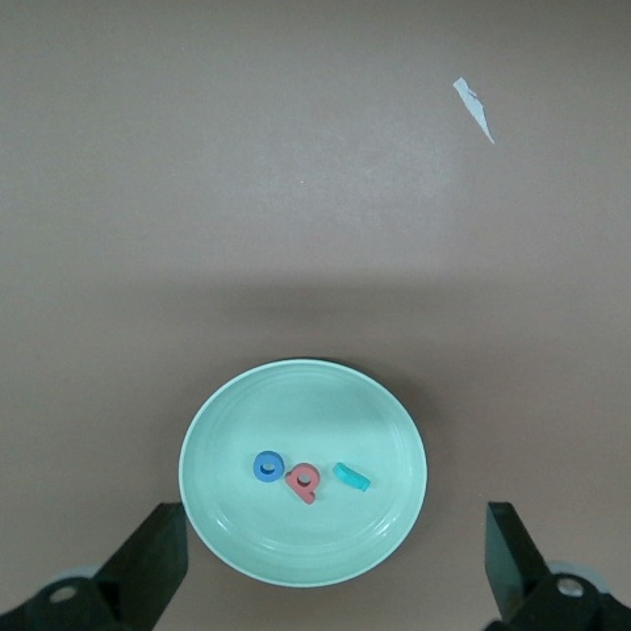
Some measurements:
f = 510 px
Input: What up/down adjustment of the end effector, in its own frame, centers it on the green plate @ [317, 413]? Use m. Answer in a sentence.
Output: The up/down offset of the green plate @ [317, 413] from the tool axis, in the gripper's frame, is 0.036 meters down.
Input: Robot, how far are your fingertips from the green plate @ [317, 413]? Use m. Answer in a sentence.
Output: Right now, the green plate @ [317, 413] is 0.258 meters from the gripper tips.
